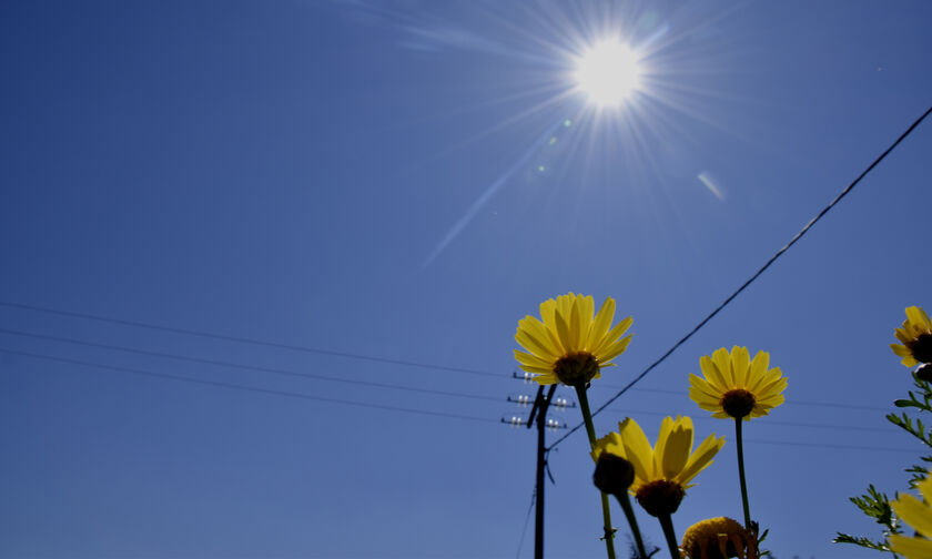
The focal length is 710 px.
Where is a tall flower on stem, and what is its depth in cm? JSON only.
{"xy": [738, 395], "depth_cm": 42.2}
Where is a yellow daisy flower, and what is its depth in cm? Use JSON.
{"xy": [660, 460], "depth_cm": 28.1}
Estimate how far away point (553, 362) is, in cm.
34.9
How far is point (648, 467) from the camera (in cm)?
28.0
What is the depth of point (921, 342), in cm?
41.2
